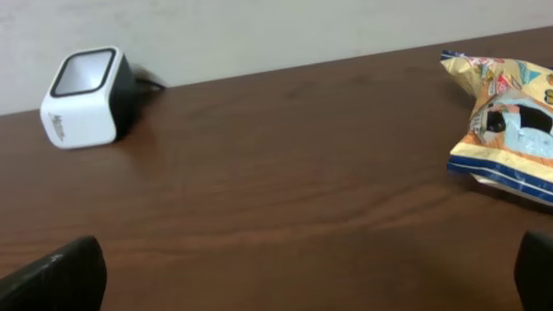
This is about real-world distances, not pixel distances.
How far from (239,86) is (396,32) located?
244 mm

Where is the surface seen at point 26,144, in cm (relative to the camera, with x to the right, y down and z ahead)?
(-32.8, -1.6, 55.2)

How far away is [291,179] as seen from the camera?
0.39 meters

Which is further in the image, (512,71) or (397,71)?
(397,71)

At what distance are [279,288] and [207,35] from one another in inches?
15.74

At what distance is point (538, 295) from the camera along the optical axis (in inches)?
3.37

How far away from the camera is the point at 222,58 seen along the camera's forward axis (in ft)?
1.95

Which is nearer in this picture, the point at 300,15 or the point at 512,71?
the point at 512,71

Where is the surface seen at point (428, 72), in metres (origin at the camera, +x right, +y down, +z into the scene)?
(0.203, -0.111, 0.517)

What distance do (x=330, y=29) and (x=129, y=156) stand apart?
1.057 ft

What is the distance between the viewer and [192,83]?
0.62 meters

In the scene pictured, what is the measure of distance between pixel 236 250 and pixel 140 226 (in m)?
0.10

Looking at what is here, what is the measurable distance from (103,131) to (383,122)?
33.2cm

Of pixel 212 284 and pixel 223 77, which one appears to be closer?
pixel 212 284

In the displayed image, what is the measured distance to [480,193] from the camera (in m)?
0.33

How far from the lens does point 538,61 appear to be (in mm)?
488

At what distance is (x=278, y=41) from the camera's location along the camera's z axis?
0.58 metres

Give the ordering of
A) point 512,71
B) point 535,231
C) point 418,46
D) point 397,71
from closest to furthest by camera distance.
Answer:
1. point 535,231
2. point 512,71
3. point 397,71
4. point 418,46

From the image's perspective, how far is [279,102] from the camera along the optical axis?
52.4 cm

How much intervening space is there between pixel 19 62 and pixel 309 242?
51.9 centimetres

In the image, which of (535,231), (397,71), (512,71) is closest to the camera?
(535,231)

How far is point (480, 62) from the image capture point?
0.37m

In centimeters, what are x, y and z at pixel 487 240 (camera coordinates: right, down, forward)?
(15.5, 6.3, 28.7)
